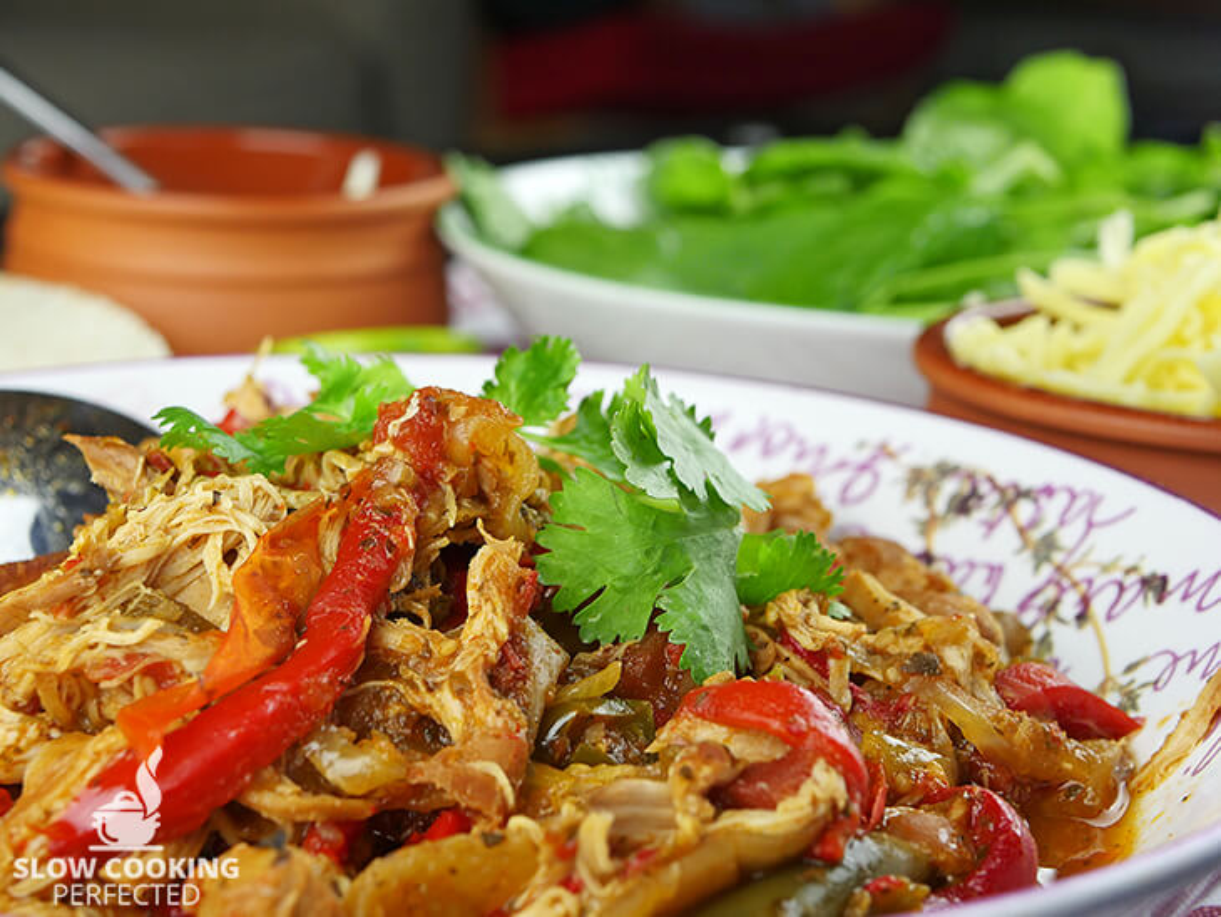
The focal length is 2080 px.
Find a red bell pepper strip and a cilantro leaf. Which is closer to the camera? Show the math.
Red bell pepper strip: pixel (261, 700), depth ≈ 28.7 cm
Cilantro leaf: pixel (303, 425), depth ≈ 33.2 cm
Depths: 28.7 < 33.2
Closer: red bell pepper strip
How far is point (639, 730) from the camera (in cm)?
31.8
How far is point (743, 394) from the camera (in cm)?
42.1
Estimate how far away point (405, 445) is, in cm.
31.8
